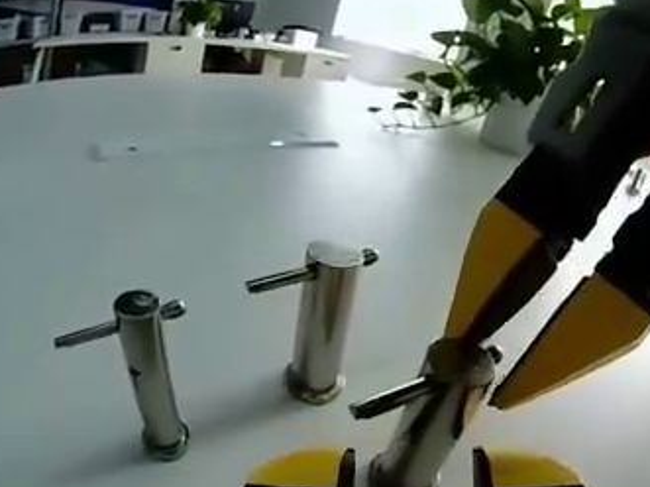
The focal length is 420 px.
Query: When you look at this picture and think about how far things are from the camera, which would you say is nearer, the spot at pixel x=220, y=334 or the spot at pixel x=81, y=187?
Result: The spot at pixel x=220, y=334.
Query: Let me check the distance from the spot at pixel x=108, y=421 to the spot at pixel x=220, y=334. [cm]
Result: 7.0 cm.
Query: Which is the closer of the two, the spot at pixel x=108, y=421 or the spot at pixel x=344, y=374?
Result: The spot at pixel x=108, y=421.
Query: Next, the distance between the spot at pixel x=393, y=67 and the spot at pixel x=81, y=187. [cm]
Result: 369.2 cm.
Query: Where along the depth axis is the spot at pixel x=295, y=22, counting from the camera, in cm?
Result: 477.0 cm.
